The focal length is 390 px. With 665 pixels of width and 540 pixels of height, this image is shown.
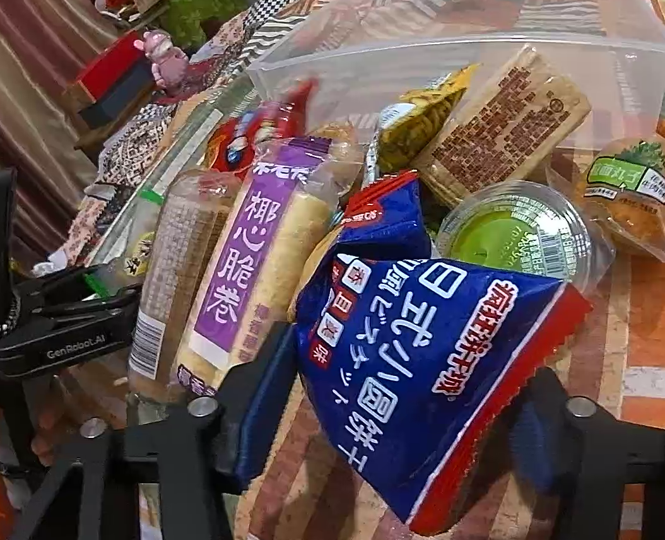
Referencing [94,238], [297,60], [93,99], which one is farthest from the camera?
[93,99]

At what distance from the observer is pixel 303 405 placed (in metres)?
0.151

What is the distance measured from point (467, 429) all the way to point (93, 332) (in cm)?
17.6

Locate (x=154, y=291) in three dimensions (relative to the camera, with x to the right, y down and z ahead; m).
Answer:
(-0.087, 0.011, 0.176)

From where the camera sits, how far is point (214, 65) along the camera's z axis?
3.131ft

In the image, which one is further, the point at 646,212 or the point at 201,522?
the point at 646,212

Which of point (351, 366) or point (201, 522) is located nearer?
point (201, 522)

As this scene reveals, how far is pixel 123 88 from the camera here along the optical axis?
38.87 inches

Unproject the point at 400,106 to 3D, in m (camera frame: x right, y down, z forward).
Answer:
(0.029, -0.072, 0.160)

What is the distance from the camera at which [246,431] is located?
0.073 m

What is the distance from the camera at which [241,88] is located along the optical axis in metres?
0.399

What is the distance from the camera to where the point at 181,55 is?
1.027 m

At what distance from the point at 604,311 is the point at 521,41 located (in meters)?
0.132

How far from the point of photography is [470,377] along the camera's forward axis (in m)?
0.080

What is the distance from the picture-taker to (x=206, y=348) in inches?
5.94

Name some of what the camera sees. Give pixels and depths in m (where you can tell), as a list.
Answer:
- purple wafer-roll pack (261, 254): 0.150 m
- pink toy (166, 62): 0.983 m
- green-lidded cup (513, 235): 0.122 m
- clear plastic bin (463, 27)
- brown cracker pack (507, 134): 0.130 m

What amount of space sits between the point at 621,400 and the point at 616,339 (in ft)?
0.081

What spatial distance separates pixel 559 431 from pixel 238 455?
62mm
